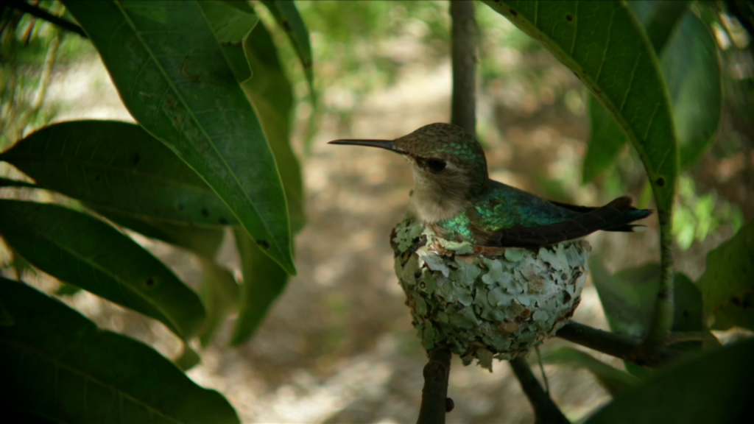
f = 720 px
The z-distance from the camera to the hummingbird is 6.7 in.
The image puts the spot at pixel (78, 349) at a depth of 6.0 in.
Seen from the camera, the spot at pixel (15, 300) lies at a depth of 6.0 in.
